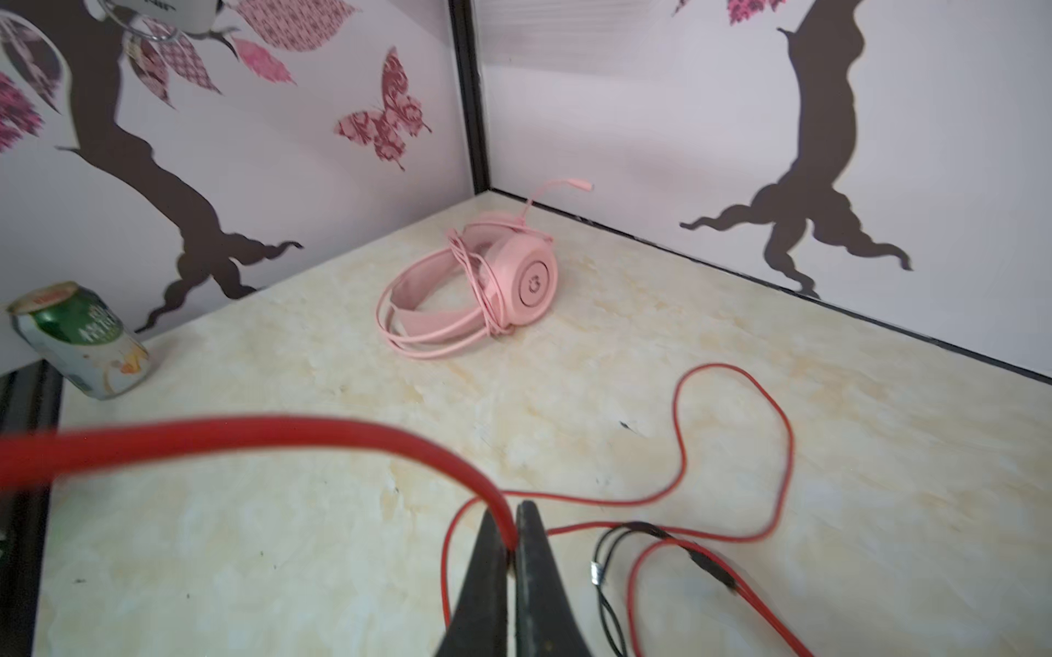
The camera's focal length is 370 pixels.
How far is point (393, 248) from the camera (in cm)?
64.3
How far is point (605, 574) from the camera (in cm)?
25.2
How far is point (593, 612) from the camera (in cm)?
23.6
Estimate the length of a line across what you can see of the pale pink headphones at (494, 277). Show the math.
True size ≈ 14.2 cm
Opposite edges: (469, 223), (518, 325)
Size in pixels = √((518 - 469)² + (325 - 223)²) = 113 px
